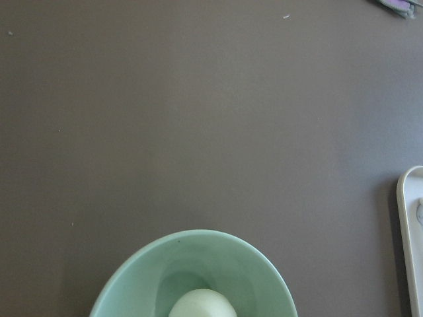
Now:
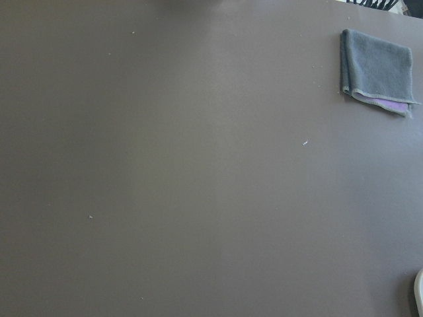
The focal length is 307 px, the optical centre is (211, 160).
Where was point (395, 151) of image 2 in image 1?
[390, 49]
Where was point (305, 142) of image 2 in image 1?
[286, 16]
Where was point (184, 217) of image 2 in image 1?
[126, 58]
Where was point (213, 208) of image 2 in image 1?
[165, 57]
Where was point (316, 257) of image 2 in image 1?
[283, 133]
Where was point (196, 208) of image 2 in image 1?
[143, 52]
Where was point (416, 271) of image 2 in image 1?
[399, 173]
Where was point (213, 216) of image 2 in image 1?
[163, 65]
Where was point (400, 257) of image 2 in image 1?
[383, 155]
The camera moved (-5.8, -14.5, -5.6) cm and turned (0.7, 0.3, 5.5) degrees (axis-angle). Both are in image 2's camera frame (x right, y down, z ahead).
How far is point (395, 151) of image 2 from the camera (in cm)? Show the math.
Match in image 1: (390, 49)
Lens distortion: small
With the camera's turn undone = (390, 49) rotated by (-0.7, -0.3, -5.5) degrees = (376, 37)
Shift in y = 37 − 151 = -114 px
Pixels from centre = 37 − 160 = -123 px
Depth = (focal length × move down − pixels from centre × move ahead) ÷ shift = (307 × (-14.5) − (-123) × (-5.6)) ÷ (-114) = (-4451.5 − 688.8) ÷ (-114) = -5140.3 ÷ (-114) = 45.1 cm
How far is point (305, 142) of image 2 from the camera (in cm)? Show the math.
Match in image 1: (286, 16)
Lens distortion: small
With the camera's turn undone = (286, 16) rotated by (-0.7, -0.3, -5.5) degrees = (270, 14)
Shift in y = 14 − 142 = -128 px
Pixels from centre = 14 − 160 = -146 px
Depth = (focal length × move down − pixels from centre × move ahead) ÷ shift = (307 × (-14.5) − (-146) × (-5.6)) ÷ (-128) = (-4451.5 − 817.6) ÷ (-128) = -5269.1 ÷ (-128) = 41.2 cm
